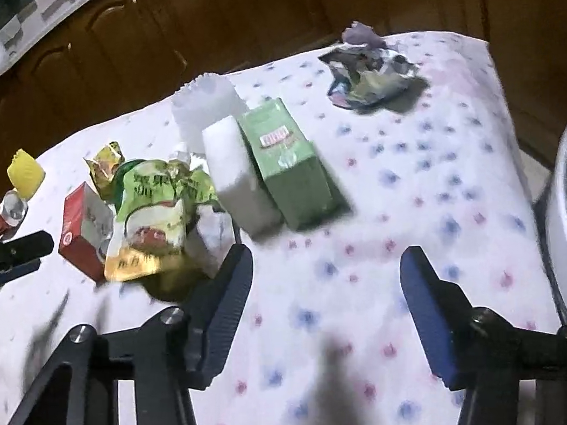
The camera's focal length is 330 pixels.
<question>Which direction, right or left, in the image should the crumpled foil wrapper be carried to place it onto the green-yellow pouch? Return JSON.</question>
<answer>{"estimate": "left"}</answer>
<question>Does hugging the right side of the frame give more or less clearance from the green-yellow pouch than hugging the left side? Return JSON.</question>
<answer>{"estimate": "more"}</answer>
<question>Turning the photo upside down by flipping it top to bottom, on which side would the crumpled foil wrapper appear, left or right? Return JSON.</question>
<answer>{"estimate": "right"}</answer>
